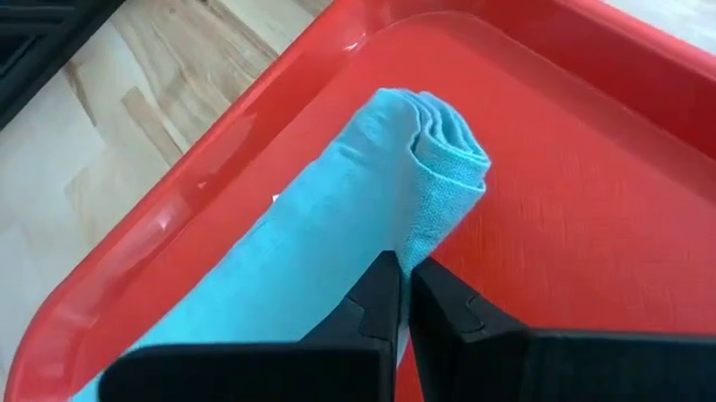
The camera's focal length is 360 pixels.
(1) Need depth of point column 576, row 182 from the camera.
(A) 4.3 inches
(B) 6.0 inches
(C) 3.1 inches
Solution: B
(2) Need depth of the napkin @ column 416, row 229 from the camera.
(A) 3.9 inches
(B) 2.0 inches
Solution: A
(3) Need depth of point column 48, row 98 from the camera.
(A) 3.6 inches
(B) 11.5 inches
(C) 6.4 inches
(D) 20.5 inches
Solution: B
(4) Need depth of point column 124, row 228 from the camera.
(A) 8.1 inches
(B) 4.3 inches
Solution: A
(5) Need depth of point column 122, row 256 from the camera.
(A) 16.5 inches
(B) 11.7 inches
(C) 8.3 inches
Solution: C
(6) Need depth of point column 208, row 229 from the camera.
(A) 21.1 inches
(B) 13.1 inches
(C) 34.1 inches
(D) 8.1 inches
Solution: D
